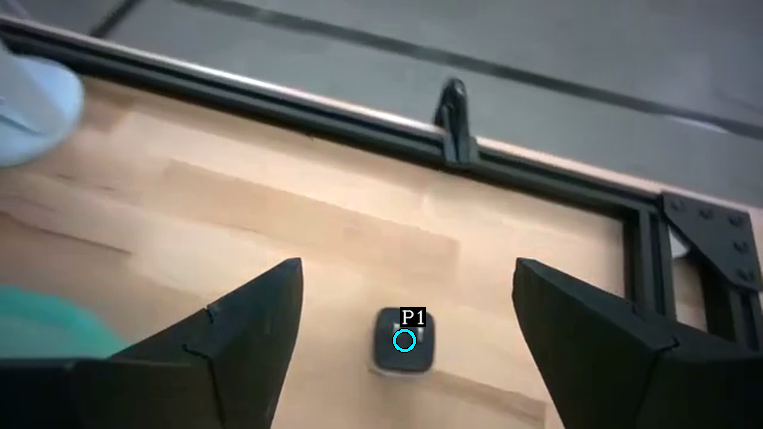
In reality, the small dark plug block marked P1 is 0.03 metres wide.
